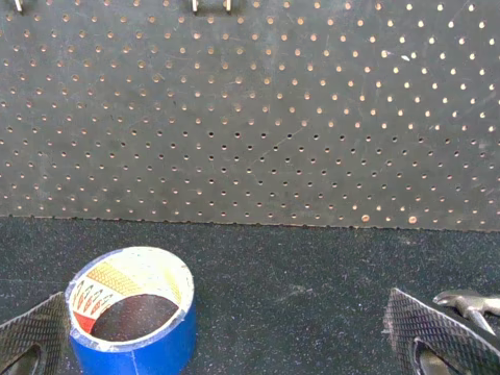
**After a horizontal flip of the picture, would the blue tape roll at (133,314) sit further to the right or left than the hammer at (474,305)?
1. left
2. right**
2

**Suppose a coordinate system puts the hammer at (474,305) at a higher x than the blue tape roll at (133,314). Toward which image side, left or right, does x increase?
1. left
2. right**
2

